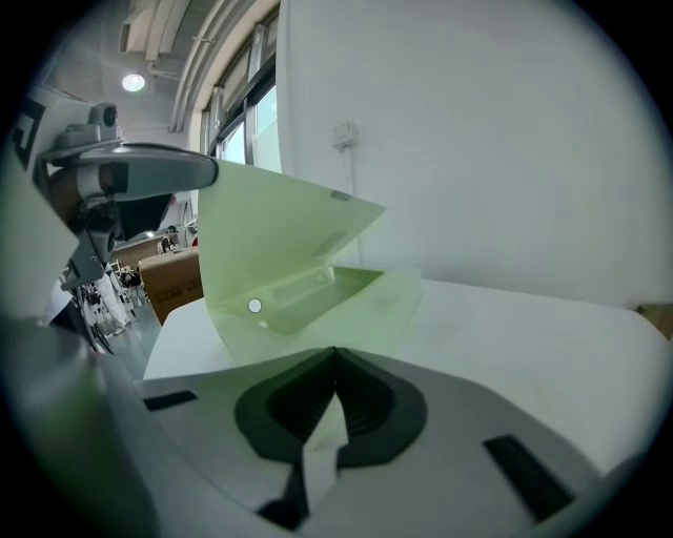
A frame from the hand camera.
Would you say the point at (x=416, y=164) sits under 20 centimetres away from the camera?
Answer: No.
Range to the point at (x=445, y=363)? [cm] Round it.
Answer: 15 centimetres.
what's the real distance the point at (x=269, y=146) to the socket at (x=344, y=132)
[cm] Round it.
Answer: 124 centimetres.
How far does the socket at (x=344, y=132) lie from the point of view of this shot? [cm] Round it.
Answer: 46 centimetres.
